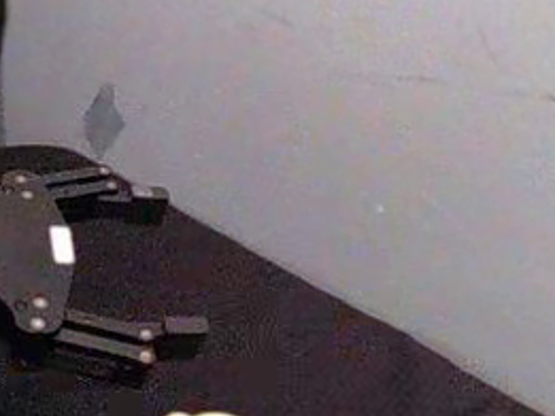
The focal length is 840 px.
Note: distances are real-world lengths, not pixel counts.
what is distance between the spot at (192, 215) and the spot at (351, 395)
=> 272 mm
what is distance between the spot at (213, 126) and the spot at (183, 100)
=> 43 mm
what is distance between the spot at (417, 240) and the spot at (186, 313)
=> 160 mm
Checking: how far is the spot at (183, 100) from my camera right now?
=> 705 mm
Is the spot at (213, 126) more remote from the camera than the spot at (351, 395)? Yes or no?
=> Yes
